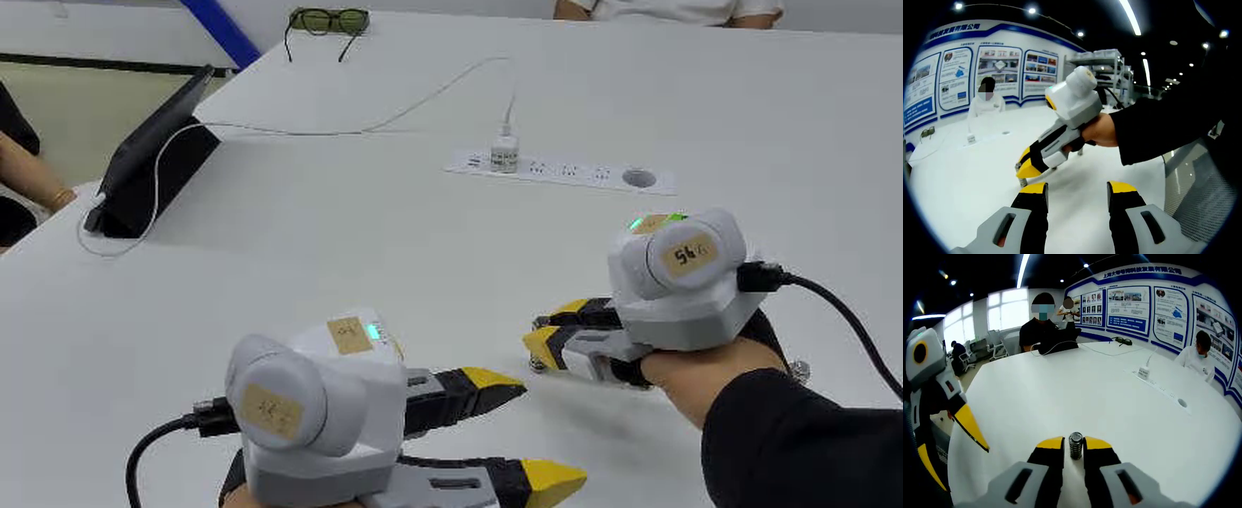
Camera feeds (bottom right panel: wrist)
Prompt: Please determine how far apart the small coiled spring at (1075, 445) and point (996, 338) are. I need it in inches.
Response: 100.4

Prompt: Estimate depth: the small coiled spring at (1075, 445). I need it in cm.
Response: 10.6

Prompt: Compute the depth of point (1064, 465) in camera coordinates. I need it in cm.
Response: 12.3

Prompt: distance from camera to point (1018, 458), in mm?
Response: 123

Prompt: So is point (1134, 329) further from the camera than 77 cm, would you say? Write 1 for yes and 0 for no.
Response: 1

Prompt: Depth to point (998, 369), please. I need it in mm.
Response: 393

